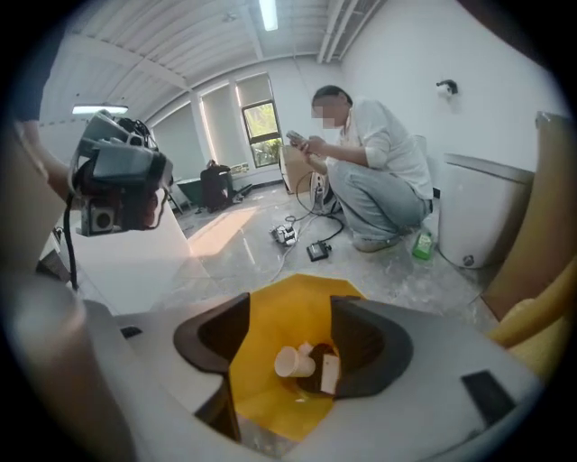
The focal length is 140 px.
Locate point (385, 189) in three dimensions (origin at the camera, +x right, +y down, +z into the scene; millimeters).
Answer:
(380, -160, 470)

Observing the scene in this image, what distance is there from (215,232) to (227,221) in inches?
8.72

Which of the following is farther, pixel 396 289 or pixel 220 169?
pixel 220 169

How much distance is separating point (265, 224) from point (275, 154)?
2.243 metres

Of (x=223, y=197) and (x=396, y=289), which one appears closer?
(x=396, y=289)

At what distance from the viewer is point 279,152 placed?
1.663 meters

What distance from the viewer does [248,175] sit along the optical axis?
2714mm

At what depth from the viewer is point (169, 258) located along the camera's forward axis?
72.3cm

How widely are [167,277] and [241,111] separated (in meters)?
3.153

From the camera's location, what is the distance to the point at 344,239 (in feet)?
2.478

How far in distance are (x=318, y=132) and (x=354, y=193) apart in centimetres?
252.3

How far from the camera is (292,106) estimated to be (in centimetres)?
211.1

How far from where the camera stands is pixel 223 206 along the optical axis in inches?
72.64

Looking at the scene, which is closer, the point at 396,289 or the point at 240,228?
the point at 396,289

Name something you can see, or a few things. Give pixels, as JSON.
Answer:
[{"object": "yellow floor bin", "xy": [261, 406]}]

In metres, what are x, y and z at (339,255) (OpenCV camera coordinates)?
(0.245, 0.133, 0.650)

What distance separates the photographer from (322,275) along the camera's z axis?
0.569m

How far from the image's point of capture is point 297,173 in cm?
169.0
